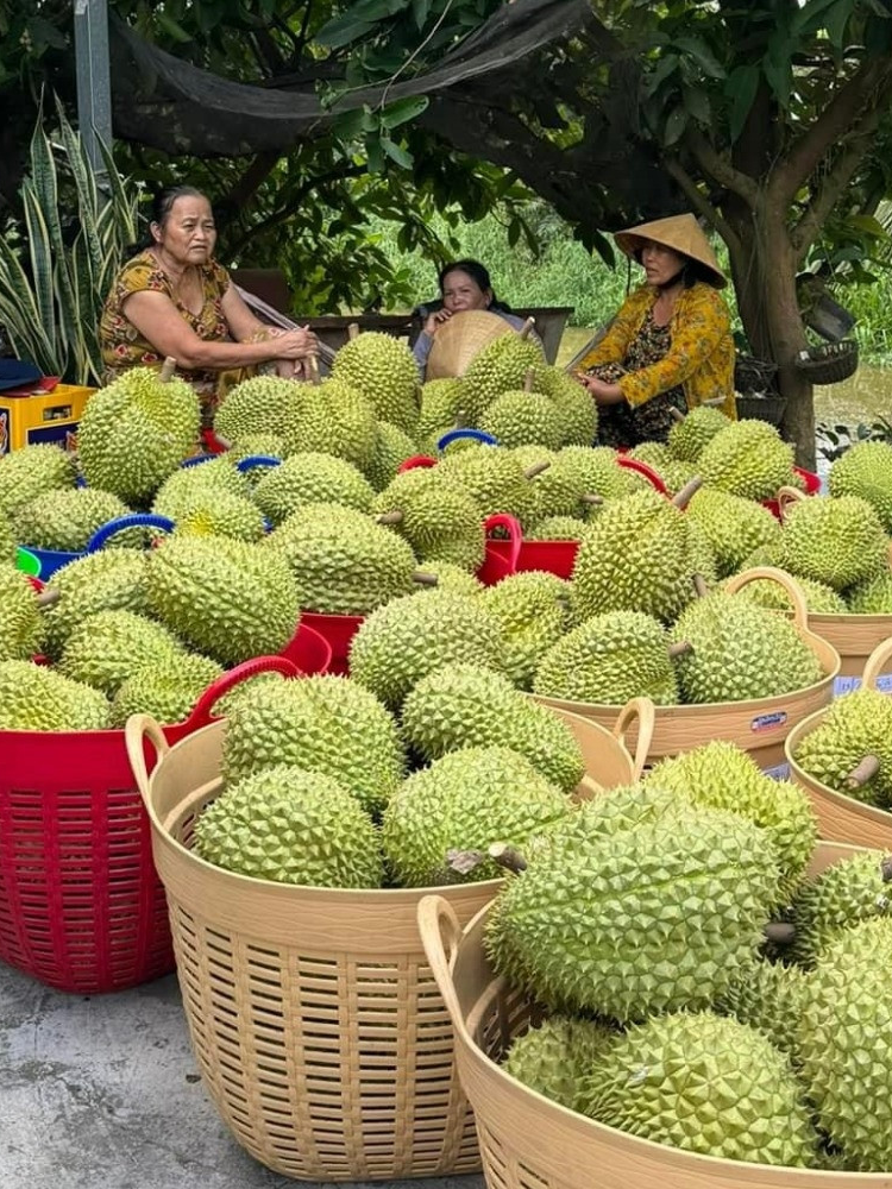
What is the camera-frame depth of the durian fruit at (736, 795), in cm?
187.1
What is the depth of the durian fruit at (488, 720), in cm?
219.5
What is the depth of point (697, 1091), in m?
1.450
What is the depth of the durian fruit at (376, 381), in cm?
430.5
